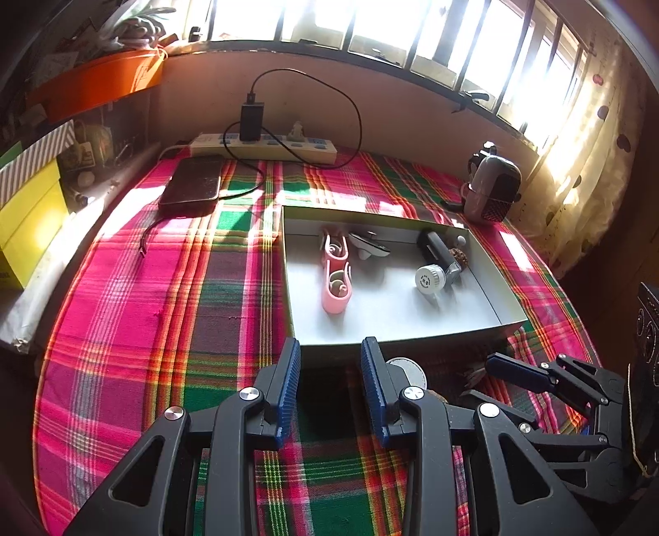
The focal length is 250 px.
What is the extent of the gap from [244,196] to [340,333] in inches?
8.30

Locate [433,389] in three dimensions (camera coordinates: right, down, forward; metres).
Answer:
(0.083, 0.086, 0.177)

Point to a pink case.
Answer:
[336,271]

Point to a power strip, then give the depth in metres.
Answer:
(263, 146), 0.367 metres

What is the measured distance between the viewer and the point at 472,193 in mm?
370

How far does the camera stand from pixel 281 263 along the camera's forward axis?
21.1 centimetres

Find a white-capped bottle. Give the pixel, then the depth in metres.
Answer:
(431,280), 0.229 metres

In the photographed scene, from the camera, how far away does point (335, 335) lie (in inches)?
7.51

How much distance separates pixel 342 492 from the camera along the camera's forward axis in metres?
0.12

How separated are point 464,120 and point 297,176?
461mm

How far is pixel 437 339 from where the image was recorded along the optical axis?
17.1 cm

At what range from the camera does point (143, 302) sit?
16.9 centimetres

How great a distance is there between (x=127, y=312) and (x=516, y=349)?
0.38m

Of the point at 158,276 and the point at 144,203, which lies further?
the point at 144,203

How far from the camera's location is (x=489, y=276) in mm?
263

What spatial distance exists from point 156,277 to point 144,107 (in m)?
0.41

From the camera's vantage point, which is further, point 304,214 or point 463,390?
point 304,214

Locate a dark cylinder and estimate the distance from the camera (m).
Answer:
(434,247), 0.263 m

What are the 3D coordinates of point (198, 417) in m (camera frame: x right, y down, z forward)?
(-0.044, 0.046, 0.068)

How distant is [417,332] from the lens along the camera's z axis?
21.0 cm

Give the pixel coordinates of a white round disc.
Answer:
(407,369)

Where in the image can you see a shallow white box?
(511, 317)

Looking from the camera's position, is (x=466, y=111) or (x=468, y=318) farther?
(x=466, y=111)
